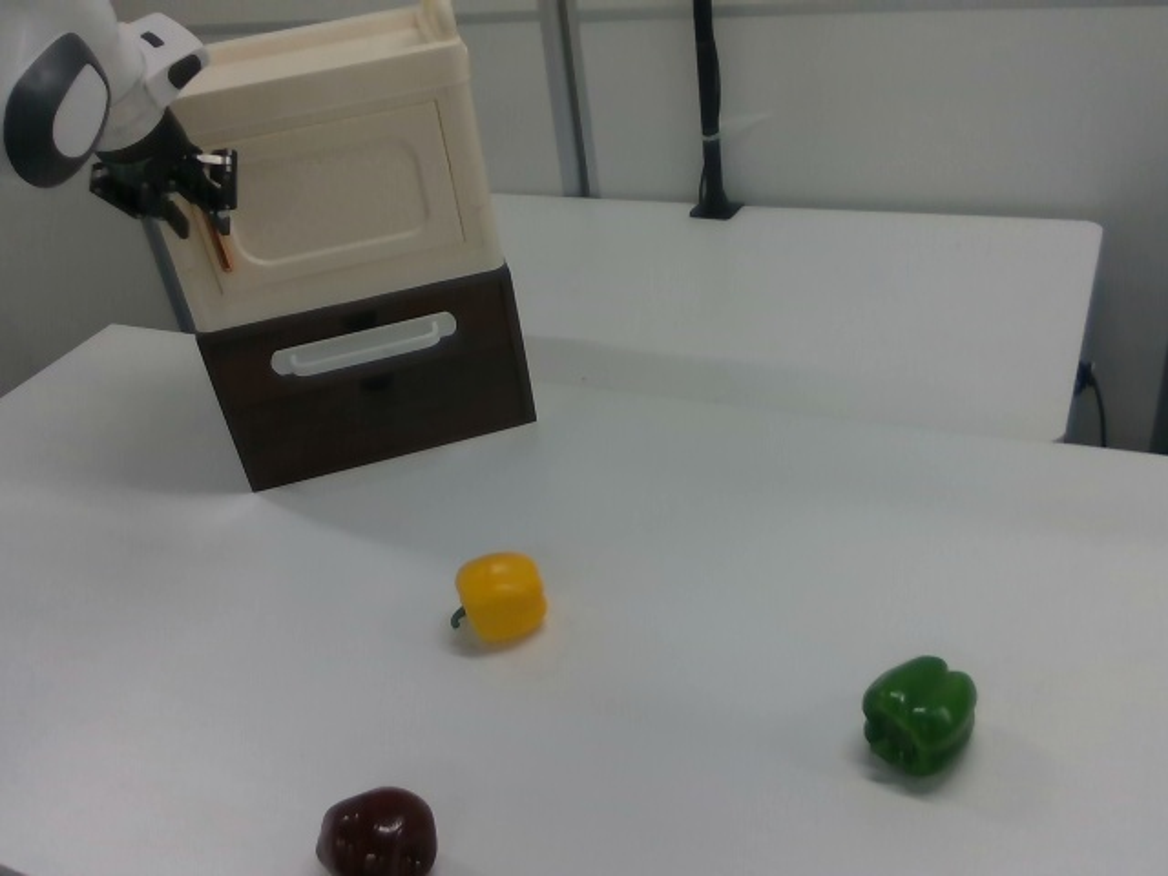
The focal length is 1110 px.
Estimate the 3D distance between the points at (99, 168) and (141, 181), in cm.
8.2
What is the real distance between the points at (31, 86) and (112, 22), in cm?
10.5
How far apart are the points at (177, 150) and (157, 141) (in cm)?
2.9
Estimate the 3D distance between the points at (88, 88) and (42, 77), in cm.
3.5
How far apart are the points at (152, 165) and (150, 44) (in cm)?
10.0
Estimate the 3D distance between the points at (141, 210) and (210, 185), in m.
0.071
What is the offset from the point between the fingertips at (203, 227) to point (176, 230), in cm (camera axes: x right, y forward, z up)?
-2.1, -1.7, -0.7
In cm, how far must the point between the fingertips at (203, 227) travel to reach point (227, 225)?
3.1
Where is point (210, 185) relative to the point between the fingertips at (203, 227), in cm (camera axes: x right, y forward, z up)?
2.5, -5.1, 3.0
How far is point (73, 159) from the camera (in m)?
0.815
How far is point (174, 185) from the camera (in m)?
1.010
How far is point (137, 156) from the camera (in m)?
0.944
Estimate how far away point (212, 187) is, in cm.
105.9
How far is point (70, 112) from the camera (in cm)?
79.8
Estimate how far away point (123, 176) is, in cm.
96.8
